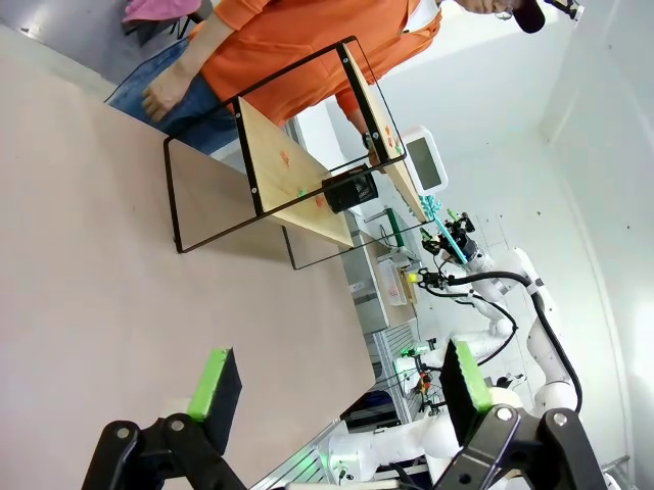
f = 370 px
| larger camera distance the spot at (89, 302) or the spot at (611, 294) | The spot at (611, 294). |
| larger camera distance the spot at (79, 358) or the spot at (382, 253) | The spot at (382, 253). |
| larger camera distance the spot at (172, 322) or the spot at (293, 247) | The spot at (293, 247). |
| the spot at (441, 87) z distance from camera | 273.2 centimetres. |
